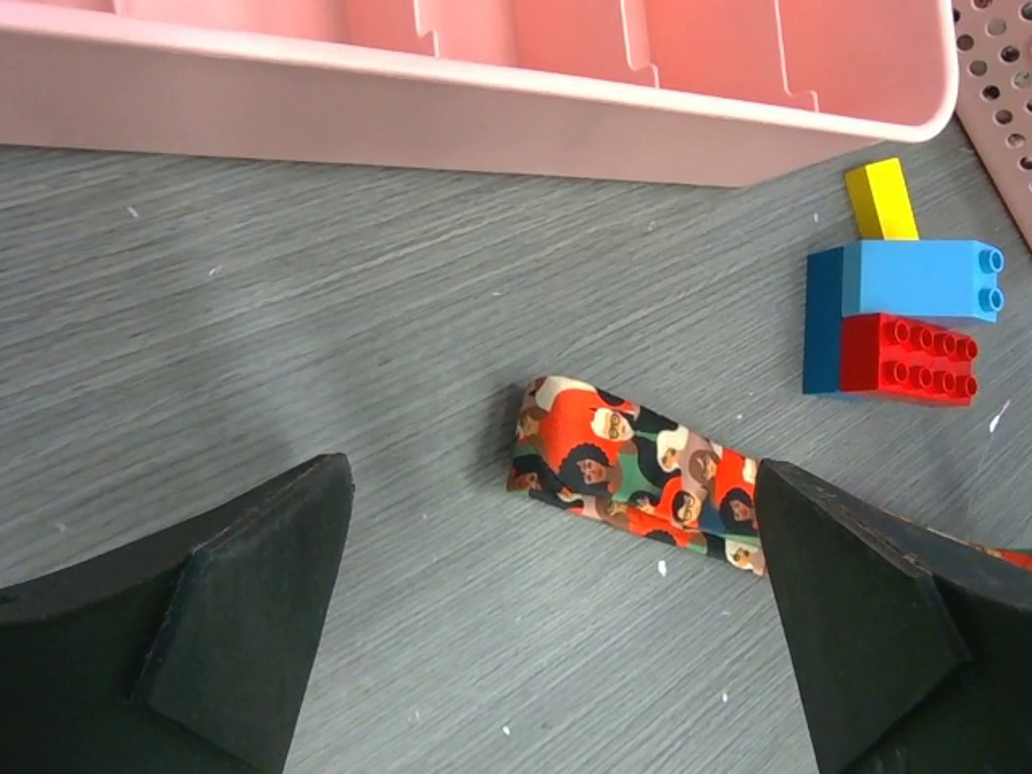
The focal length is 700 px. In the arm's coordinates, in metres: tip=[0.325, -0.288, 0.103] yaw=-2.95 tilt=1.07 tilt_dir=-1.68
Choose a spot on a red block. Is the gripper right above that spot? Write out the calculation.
Red block: at (907, 358)
Where the gripper would land: (424, 475)
Gap right in the image ≈ 0.190 m
Gap up in the image ≈ 0.047 m
Image right, in the arm's axes = (cos(yaw), sin(yaw)) = (cos(-2.95), sin(-2.95)) = (-0.982, -0.190)
Image up, in the arm's axes = (-sin(yaw), cos(yaw)) = (0.190, -0.982)
Move = gap right * image right + gap up * image up = 0.190 * (-0.982, -0.190) + 0.047 * (0.190, -0.982) = (-0.178, -0.082) m
Goal = tip + move = (0.325, -0.288) + (-0.178, -0.082) = (0.147, -0.370) m
Length of the move = sqrt((-0.178)^2 + (-0.082)^2) = 0.196 m
Lined up (within 0.02 m)? 0.196 >= 0.02, so no
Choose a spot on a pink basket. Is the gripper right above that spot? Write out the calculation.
Pink basket: at (157, 84)
Where the gripper would land: (424, 475)
Gap right in the image ≈ -0.079 m
Gap up in the image ≈ 0.078 m
Image right, in the arm's axes = (cos(yaw), sin(yaw)) = (cos(-2.95), sin(-2.95)) = (-0.982, -0.190)
Image up, in the arm's axes = (-sin(yaw), cos(yaw)) = (0.190, -0.982)
Move = gap right * image right + gap up * image up = -0.079 * (-0.982, -0.190) + 0.078 * (0.190, -0.982) = (0.092, -0.062) m
Goal = tip + move = (0.325, -0.288) + (0.092, -0.062) = (0.417, -0.350) m
Length of the move = sqrt(0.092^2 + (-0.062)^2) = 0.111 m
Lined up (within 0.02 m)? 0.111 >= 0.02, so no
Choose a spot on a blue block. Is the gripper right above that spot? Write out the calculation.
Blue block: at (931, 278)
Where the gripper would land: (424, 475)
Gap right in the image ≈ 0.194 m
Gap up in the image ≈ 0.079 m
Image right, in the arm's axes = (cos(yaw), sin(yaw)) = (cos(-2.95), sin(-2.95)) = (-0.982, -0.190)
Image up, in the arm's axes = (-sin(yaw), cos(yaw)) = (0.190, -0.982)
Move = gap right * image right + gap up * image up = 0.194 * (-0.982, -0.190) + 0.079 * (0.190, -0.982) = (-0.175, -0.114) m
Goal = tip + move = (0.325, -0.288) + (-0.175, -0.114) = (0.150, -0.402) m
Length of the move = sqrt((-0.175)^2 + (-0.114)^2) = 0.209 m
Lined up (within 0.02 m)? 0.209 >= 0.02, so no
